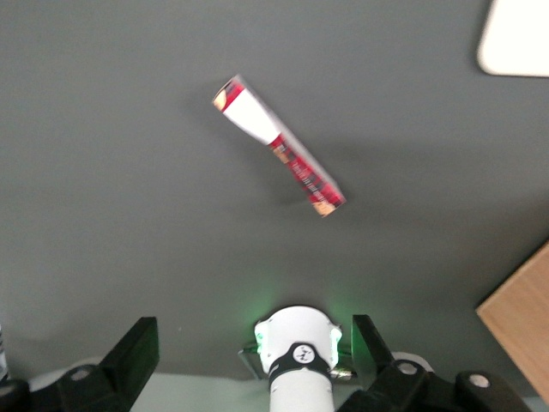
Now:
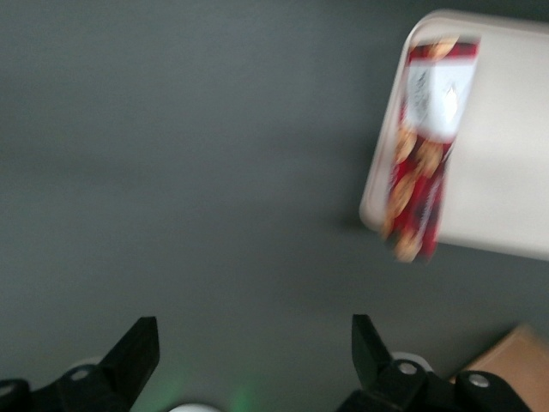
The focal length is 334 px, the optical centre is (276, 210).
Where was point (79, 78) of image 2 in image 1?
out of view
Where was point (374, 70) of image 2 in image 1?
out of view
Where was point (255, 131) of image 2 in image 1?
out of view
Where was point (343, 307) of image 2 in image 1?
[449, 177]
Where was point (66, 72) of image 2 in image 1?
out of view
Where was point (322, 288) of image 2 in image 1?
[429, 158]
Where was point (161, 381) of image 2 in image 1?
[261, 286]
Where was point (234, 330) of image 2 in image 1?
[338, 218]
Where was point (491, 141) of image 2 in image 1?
out of view
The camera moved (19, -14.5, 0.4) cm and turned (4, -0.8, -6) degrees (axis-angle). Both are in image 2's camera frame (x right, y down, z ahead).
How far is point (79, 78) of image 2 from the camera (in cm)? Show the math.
In image 1: out of view, so can't triangulate
Estimated depth ≈ 43.2 cm
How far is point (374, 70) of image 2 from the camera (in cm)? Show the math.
In image 1: out of view, so can't triangulate
Estimated depth ≈ 40.2 cm
